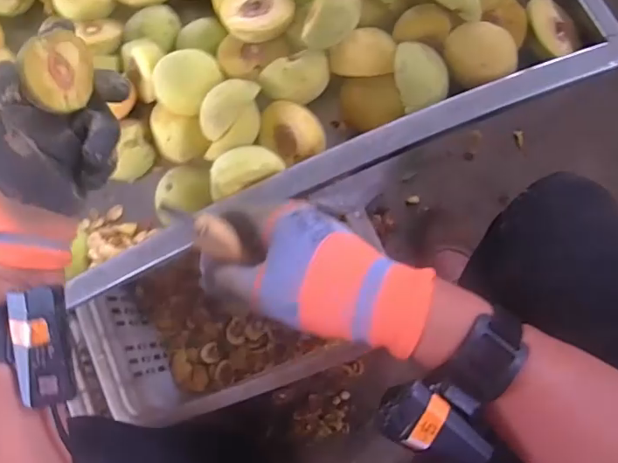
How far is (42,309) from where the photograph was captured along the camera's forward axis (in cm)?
26.0

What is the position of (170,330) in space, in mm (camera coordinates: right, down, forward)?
(-204, 145, 766)

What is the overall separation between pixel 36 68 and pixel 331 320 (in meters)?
0.231

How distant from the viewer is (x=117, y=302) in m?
0.687

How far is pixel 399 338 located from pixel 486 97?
0.686 feet

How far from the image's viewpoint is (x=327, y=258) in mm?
307

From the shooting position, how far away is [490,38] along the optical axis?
1.281 ft

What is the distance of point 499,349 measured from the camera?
0.275m

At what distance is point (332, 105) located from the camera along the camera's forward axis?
0.452 metres

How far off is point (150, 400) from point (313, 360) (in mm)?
224

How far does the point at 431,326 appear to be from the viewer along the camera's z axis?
283 mm

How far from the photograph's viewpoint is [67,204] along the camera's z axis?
324mm

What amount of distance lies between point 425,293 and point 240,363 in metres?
0.502

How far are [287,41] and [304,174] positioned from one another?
0.140 m

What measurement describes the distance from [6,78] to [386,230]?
652 mm

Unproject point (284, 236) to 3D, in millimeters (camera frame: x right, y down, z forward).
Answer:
(-15, 3, 317)

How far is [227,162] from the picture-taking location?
0.396 m

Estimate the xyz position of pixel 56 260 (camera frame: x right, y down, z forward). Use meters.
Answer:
(-0.156, 0.014, 0.308)
